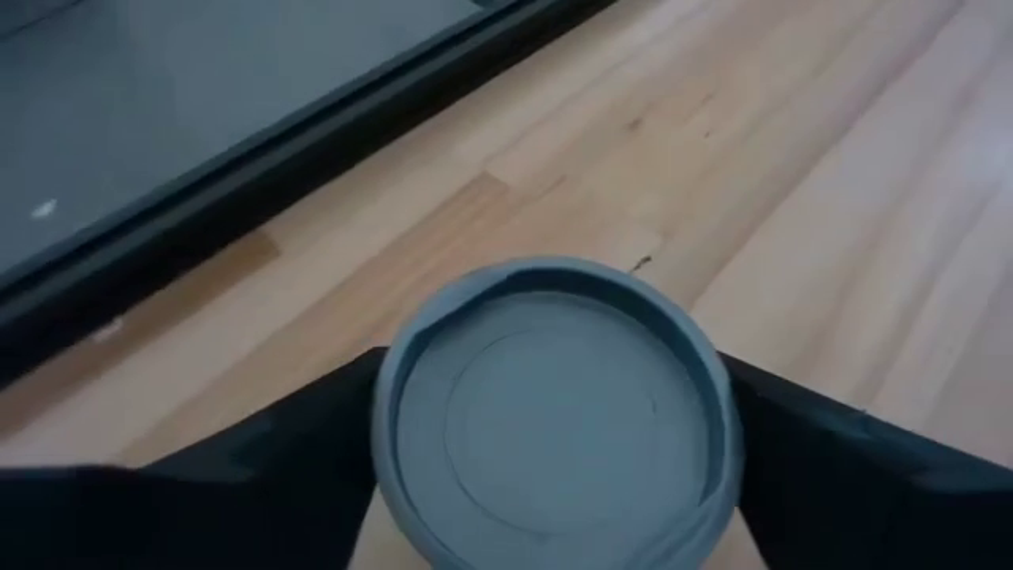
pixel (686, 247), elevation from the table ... 0.00 metres
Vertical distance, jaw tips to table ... 0.04 metres
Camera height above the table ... 0.14 metres
